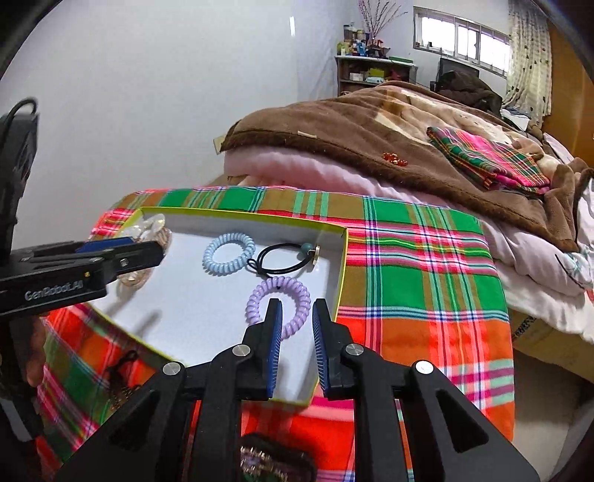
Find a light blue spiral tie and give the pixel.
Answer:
(228, 253)

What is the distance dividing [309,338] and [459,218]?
242mm

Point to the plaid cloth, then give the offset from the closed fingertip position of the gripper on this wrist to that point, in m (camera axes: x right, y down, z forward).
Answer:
[427,259], offset (0.134, -0.026, 0.077)

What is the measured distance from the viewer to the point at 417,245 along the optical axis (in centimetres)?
22.1

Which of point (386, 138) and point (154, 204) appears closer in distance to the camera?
point (154, 204)

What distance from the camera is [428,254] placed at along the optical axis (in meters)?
0.210

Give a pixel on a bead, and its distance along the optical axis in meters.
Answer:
(282, 259), 0.220 meters

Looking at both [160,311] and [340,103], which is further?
[340,103]

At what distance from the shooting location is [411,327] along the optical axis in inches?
6.38

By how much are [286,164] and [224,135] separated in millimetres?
897

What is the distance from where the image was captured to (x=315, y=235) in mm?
214

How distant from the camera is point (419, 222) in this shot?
0.784 feet

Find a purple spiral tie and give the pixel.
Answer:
(293, 300)

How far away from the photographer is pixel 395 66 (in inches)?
55.61

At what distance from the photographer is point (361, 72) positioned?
5.396 ft

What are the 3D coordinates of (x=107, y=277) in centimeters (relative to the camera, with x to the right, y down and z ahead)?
(-9.9, 1.5, 9.0)

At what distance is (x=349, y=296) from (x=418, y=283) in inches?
2.68

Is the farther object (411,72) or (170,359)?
(411,72)

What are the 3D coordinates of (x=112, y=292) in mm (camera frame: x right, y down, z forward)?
(-221, 53, 207)

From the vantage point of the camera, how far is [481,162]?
13.88 inches

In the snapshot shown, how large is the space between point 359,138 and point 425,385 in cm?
47.3
